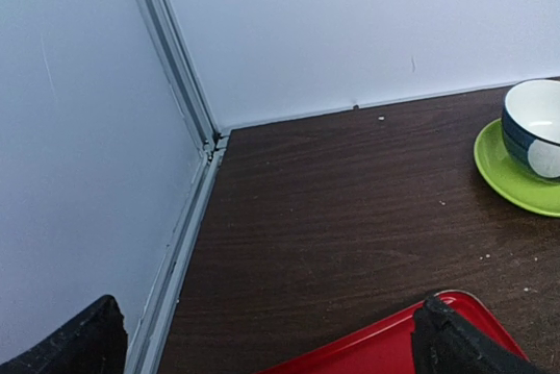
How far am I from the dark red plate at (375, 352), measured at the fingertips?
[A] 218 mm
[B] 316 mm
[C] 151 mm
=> C
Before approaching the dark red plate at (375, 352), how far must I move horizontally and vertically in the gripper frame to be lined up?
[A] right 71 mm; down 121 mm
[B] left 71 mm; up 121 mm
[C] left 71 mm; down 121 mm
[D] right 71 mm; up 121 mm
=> A
